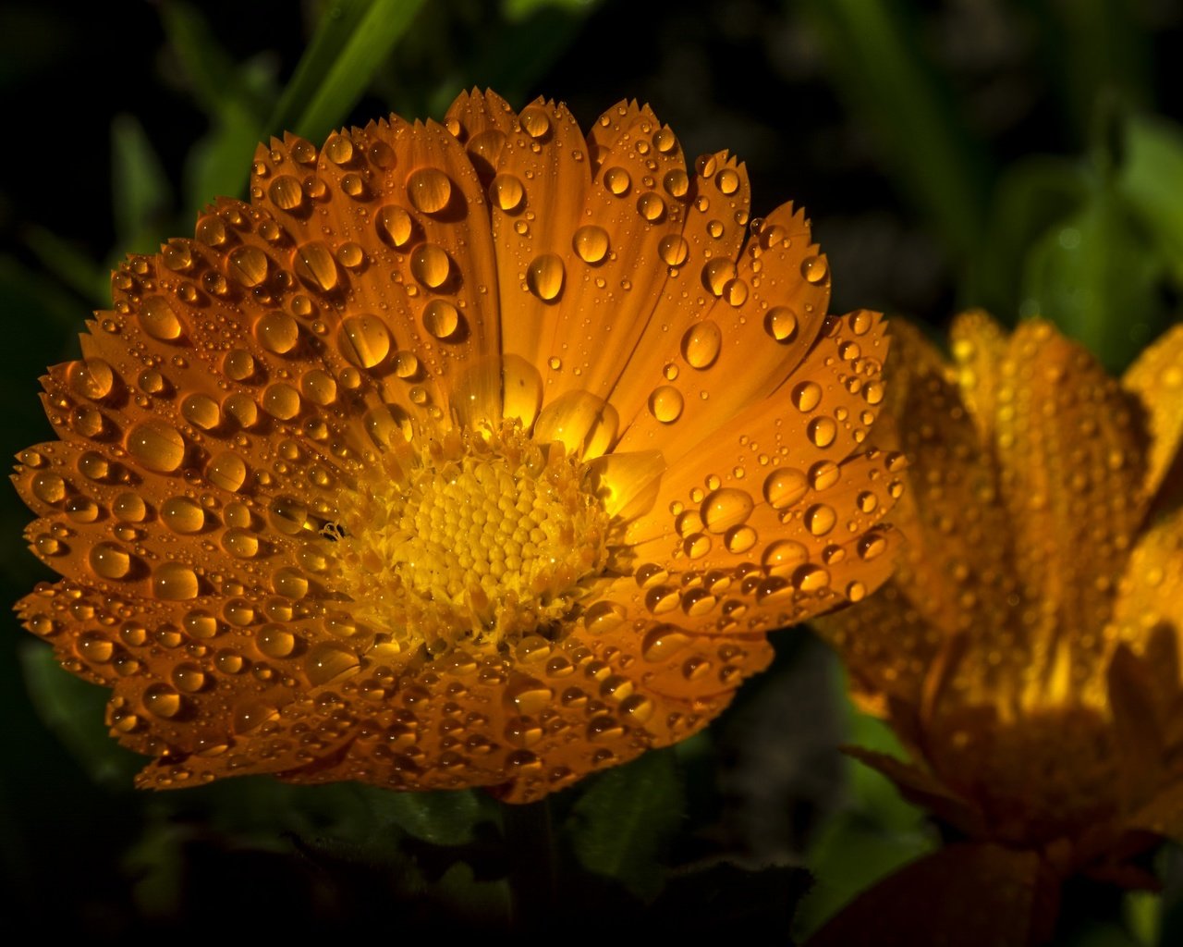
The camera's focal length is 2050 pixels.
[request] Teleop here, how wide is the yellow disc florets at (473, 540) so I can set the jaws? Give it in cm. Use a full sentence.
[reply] The yellow disc florets at (473, 540) has a width of 1.7 centimetres.
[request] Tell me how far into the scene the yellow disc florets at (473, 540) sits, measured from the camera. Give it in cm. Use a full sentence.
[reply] The z-distance from the camera to the yellow disc florets at (473, 540) is 12.4 centimetres.
